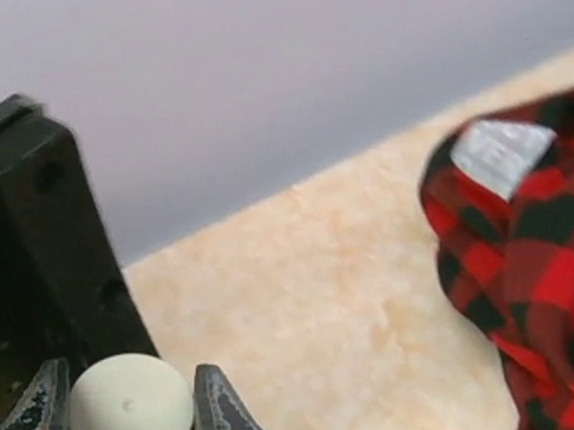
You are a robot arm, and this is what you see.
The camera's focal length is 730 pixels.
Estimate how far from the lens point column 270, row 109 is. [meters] 0.728 meters.
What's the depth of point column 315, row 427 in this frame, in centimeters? 48.9 centimeters.
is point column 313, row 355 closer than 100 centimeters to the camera Yep.
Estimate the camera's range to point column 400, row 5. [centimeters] 72.4 centimeters.
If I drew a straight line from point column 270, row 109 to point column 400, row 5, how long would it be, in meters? 0.152 meters.
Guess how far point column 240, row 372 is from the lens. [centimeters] 54.2 centimeters.
